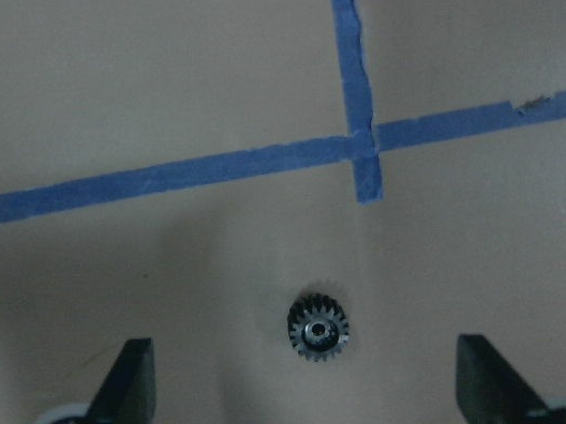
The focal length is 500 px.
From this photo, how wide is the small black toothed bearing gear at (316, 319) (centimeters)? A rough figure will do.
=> About 2 centimeters, judging by the image.
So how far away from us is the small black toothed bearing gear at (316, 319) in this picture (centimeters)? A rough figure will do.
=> That's 18 centimeters.
